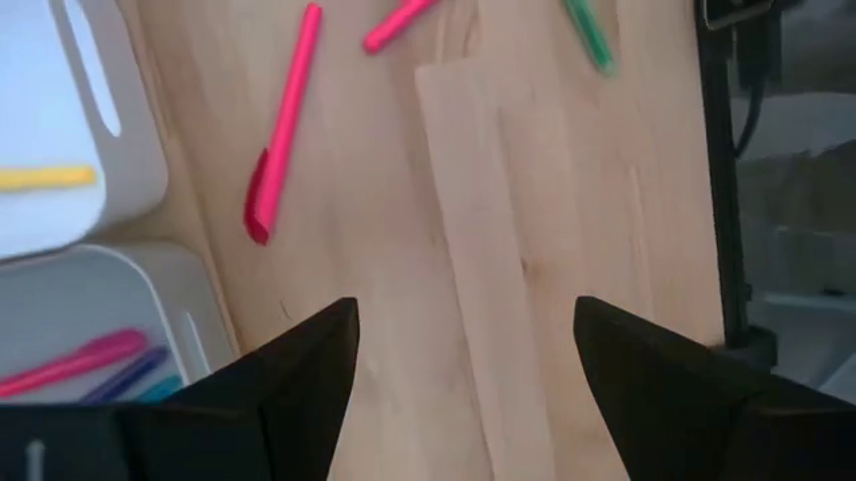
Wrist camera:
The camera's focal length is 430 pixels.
axial distance tip to the pink marker seen at (272, 169)	146 mm.
sideways alignment to the pink marker seen at (272, 169)	100 mm to the left.
range to the green marker seen at (607, 71)	281 mm.
tool-frame up/down offset to the pink marker seen at (272, 169)	13 mm up.
